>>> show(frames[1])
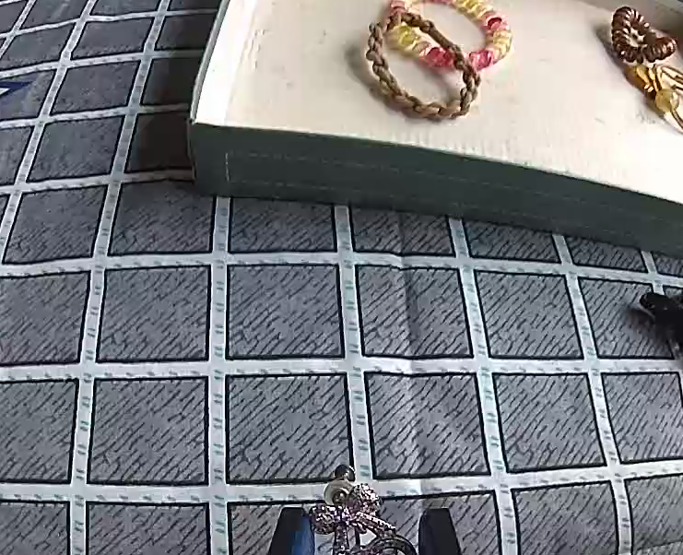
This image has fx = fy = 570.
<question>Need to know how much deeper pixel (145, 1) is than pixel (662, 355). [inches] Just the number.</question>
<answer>3.1</answer>
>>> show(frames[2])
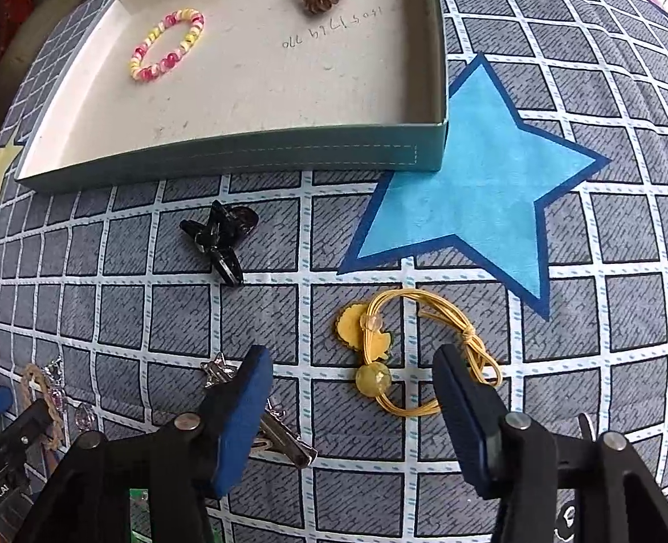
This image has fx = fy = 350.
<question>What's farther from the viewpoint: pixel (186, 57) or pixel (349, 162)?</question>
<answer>pixel (186, 57)</answer>
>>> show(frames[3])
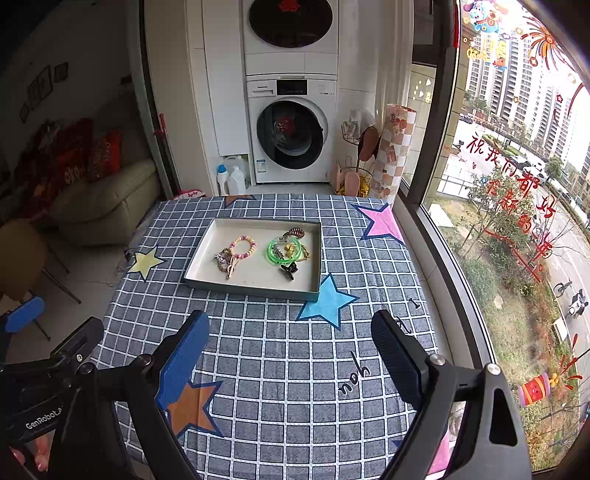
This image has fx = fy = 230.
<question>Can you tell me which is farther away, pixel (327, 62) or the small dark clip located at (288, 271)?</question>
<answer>pixel (327, 62)</answer>
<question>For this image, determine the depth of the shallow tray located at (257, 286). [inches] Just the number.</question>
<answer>18.6</answer>
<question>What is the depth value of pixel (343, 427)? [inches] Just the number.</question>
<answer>11.1</answer>
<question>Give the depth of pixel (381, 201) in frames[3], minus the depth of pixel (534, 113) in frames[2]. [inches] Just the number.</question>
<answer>21.6</answer>
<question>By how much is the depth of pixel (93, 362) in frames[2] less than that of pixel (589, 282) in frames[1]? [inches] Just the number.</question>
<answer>1.6</answer>
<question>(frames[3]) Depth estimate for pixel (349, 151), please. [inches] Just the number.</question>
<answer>59.1</answer>
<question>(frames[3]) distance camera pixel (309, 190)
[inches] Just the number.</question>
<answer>66.6</answer>
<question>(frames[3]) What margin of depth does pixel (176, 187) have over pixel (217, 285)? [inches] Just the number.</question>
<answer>36.5</answer>
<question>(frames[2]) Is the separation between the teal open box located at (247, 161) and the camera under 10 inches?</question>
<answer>Yes</answer>
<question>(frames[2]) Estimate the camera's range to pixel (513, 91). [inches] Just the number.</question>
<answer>5.6</answer>
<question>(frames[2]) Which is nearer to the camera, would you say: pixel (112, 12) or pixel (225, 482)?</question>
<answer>pixel (225, 482)</answer>
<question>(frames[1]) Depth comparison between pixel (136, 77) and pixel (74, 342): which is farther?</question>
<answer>pixel (136, 77)</answer>
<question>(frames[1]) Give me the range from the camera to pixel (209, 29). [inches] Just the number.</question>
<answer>10.2</answer>
